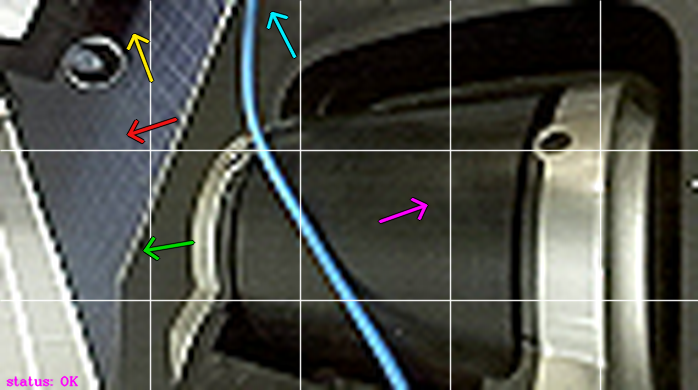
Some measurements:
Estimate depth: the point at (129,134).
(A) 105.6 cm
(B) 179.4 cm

(A) 105.6 cm

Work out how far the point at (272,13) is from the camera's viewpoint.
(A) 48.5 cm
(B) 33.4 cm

(B) 33.4 cm

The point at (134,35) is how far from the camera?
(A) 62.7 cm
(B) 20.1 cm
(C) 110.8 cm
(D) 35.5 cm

(C) 110.8 cm

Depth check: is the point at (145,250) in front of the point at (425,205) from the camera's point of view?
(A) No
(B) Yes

(A) No

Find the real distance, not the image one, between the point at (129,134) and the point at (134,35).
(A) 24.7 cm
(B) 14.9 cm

(A) 24.7 cm

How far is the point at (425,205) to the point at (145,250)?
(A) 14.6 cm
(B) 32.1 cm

(B) 32.1 cm

